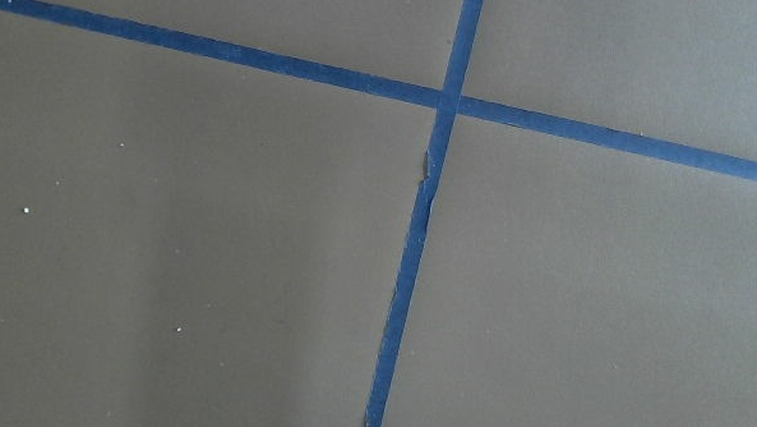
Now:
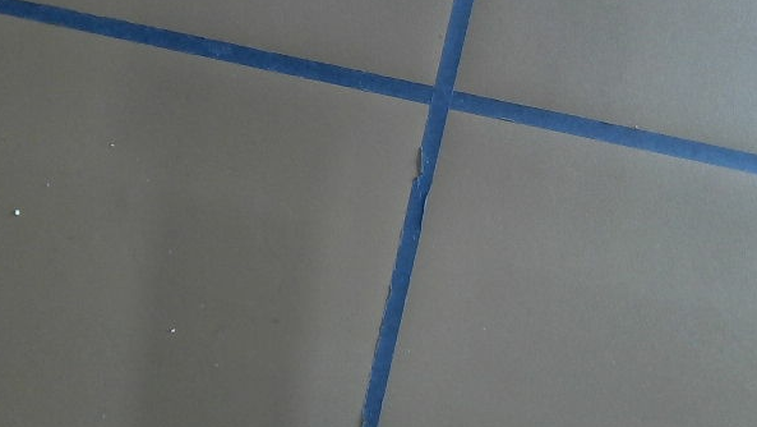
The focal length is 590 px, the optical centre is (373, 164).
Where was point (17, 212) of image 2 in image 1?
[26, 210]
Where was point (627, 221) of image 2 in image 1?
[631, 227]
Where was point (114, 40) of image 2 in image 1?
[125, 40]
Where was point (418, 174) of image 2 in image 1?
[424, 177]
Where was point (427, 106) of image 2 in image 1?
[434, 110]
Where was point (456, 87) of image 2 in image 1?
[463, 92]
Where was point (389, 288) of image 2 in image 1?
[395, 290]
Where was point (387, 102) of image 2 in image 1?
[395, 106]
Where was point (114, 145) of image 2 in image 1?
[123, 144]
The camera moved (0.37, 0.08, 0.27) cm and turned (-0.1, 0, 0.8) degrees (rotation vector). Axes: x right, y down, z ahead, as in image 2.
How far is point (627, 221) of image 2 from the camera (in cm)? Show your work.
Match in image 1: (631, 227)
Lens distortion: small
With the camera's turn undone = (631, 227) rotated by (0.1, 0, -0.8) degrees = (632, 222)
Disparity in x = 632 - 627 = 5 px, too small to triangulate
Estimated depth ≈ 31.3 cm
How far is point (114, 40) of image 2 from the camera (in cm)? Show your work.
Match in image 1: (125, 40)
Lens distortion: small
With the camera's turn undone = (125, 40) rotated by (0.1, 0, -0.8) degrees = (123, 42)
Disparity in x = 123 - 114 = 9 px, too small to triangulate
Estimated depth ≈ 31.4 cm
